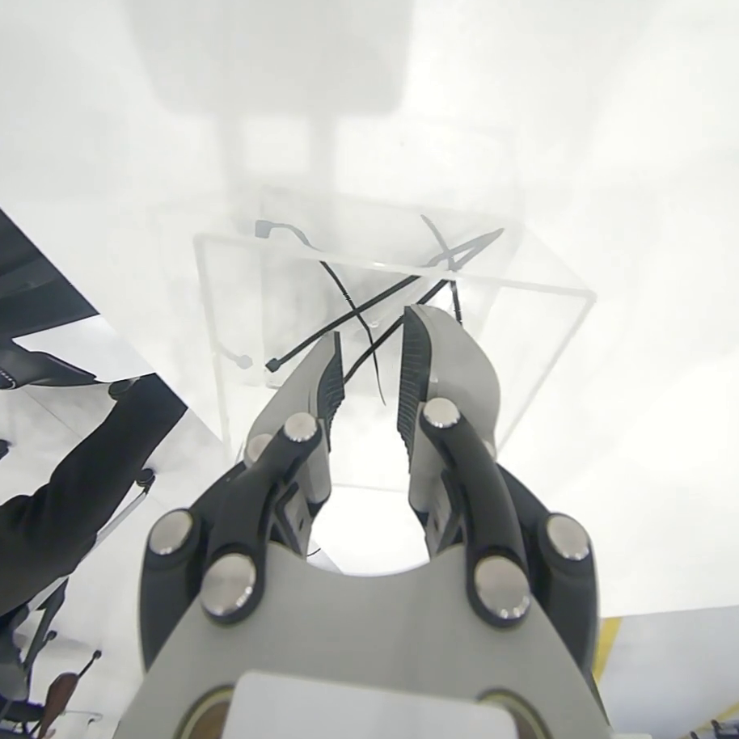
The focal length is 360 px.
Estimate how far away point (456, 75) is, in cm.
9.5
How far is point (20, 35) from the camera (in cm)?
9.0
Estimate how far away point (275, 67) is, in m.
0.09
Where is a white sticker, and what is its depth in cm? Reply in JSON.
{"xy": [287, 729], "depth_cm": 4.3}
